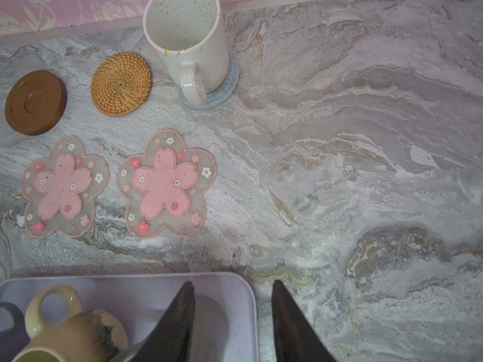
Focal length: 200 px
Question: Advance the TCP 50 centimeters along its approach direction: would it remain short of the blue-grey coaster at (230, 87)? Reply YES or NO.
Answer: NO

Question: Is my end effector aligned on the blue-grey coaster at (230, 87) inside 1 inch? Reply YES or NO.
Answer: NO

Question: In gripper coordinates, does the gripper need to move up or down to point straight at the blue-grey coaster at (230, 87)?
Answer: up

